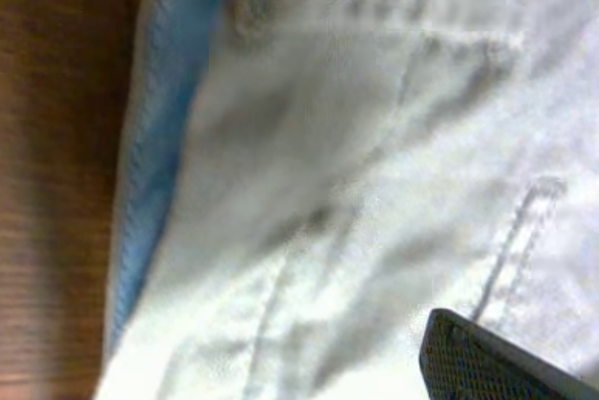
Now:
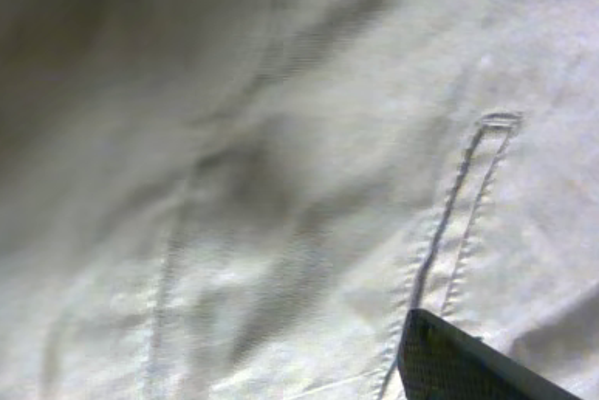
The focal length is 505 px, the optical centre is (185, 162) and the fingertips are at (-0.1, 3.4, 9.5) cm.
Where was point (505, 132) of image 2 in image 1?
[551, 194]
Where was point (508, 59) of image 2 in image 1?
[559, 133]
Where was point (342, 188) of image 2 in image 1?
[417, 239]
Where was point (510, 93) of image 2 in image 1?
[557, 160]
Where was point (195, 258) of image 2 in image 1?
[293, 294]
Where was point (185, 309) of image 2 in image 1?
[279, 338]
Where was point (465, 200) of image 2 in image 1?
[514, 253]
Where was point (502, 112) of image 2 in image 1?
[549, 175]
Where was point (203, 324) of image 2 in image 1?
[292, 353]
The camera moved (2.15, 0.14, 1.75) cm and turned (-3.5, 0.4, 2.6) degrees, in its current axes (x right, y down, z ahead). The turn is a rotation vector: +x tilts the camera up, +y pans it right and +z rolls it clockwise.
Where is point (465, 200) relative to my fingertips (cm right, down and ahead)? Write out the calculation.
Same point in image 1: (514, 253)
Lens distortion: too large to triangulate
Depth: about 12.9 cm
Right of the camera = (x - centre x) * depth / focal length = (465 - 185) * 12.9 / 505 = 7.2 cm
Down from the camera = (y - centre y) * depth / focal length = (200 - 162) * 12.9 / 505 = 1.0 cm
From the fingertips = (right, down, depth) - fingertips = (7.2, 1.0, 12.9) - (-0.1, 3.4, 9.5) = (7.3, -2.4, 3.4) cm
Between the fingers? no
